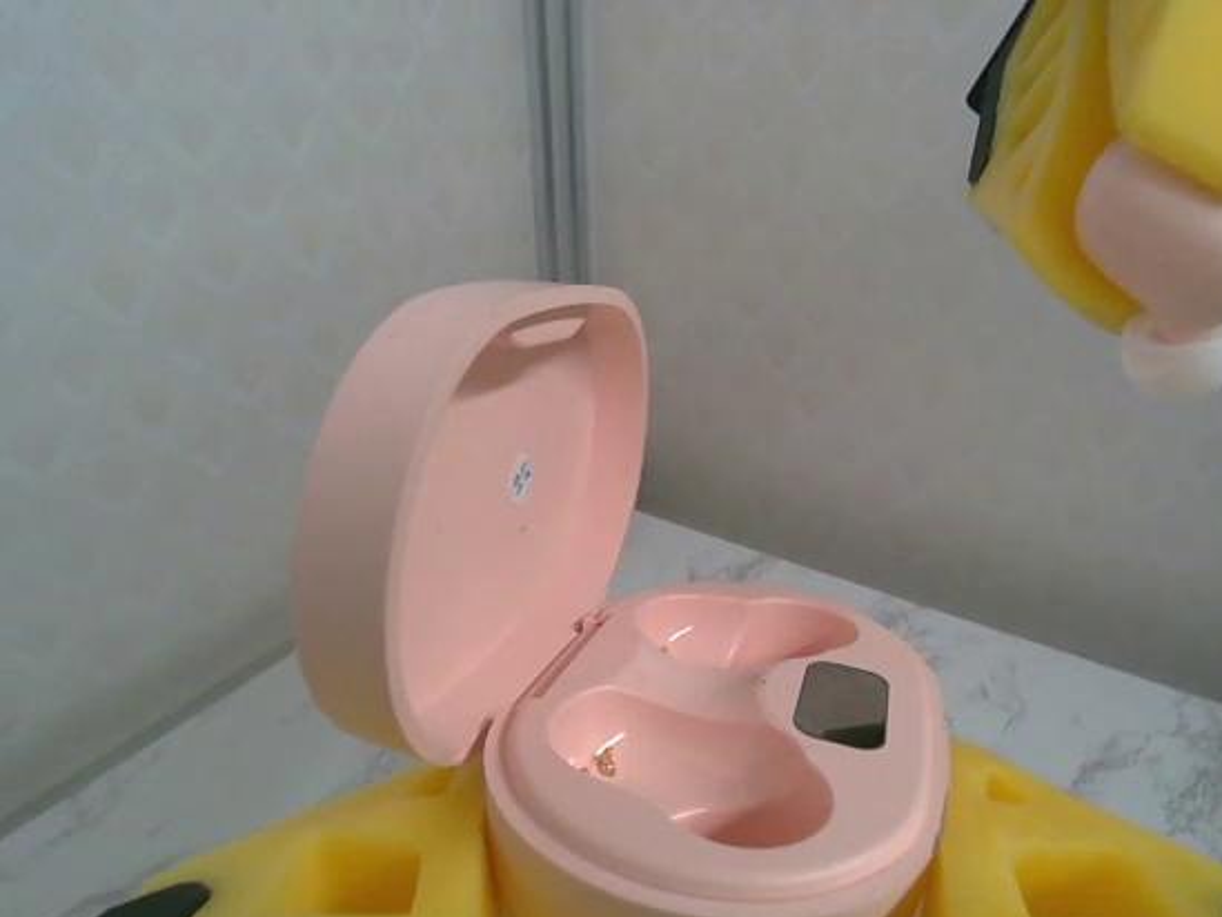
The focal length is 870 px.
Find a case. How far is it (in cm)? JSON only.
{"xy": [713, 802], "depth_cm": 7.6}
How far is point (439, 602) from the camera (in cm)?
7.6
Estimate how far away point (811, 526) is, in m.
0.798
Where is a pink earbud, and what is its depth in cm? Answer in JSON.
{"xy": [1191, 234], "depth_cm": 7.9}
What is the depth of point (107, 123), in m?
0.438
